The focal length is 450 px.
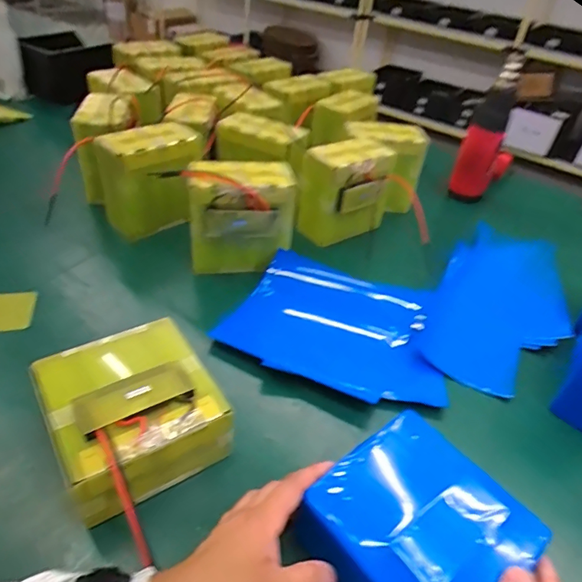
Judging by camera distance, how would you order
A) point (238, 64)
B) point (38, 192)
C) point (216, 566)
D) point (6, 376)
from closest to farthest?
point (216, 566)
point (6, 376)
point (38, 192)
point (238, 64)

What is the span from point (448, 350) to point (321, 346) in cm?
17.1

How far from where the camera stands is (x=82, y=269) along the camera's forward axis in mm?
649

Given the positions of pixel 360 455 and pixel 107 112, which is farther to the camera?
pixel 107 112

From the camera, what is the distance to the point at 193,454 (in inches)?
16.16

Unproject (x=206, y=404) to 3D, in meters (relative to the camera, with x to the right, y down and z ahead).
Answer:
(-0.076, 0.103, 0.411)

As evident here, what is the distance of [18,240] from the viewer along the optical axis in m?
0.878

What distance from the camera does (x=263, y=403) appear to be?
1.710ft

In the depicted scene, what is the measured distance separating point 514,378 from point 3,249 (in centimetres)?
95.2

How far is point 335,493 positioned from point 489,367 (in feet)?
1.035

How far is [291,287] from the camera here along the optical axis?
2.040 ft

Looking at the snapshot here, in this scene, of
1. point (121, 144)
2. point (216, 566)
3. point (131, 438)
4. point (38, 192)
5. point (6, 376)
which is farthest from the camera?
point (38, 192)

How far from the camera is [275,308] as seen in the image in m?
0.586

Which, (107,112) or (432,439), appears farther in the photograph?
(107,112)

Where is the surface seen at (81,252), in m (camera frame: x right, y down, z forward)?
(-0.303, -0.056, 0.658)

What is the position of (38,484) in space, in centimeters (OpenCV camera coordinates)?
(-22.7, 17.4, 40.9)

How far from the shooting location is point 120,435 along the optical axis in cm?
37.8

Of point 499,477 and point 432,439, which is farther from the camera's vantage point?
point 499,477

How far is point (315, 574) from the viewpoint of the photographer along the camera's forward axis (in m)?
0.318

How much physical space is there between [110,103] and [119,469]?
62.8 cm

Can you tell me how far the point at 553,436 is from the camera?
52.3 centimetres

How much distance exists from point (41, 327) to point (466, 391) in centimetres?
52.6

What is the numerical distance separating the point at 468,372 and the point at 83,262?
54.4 centimetres
